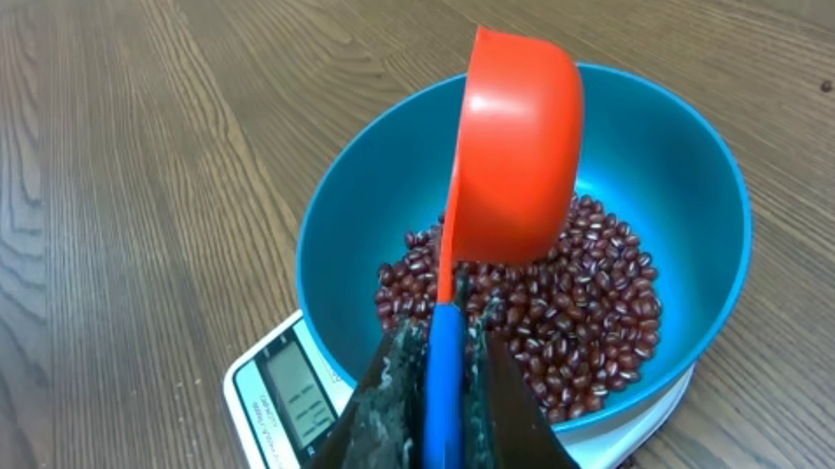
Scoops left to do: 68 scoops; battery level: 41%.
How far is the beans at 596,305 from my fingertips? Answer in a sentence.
Right now, the beans at 596,305 are 15.6 cm from the gripper tips.
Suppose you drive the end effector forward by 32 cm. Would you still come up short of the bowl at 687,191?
no
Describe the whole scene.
A blue bowl holding dark red beans sits on a white digital scale on a wooden surface. A red scoop with a blue handle is held over the bowl by dark gripper fingers at the bottom of the view.
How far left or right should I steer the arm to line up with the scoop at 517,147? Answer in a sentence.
Taken left-right from the claw, the scoop at 517,147 is located 1.2 cm right.
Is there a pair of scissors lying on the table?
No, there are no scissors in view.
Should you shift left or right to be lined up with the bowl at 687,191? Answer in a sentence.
Measured against the claw, the bowl at 687,191 lies right.
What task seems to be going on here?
Scooping and weighing beans
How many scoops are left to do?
There are 68 scoops left to do.
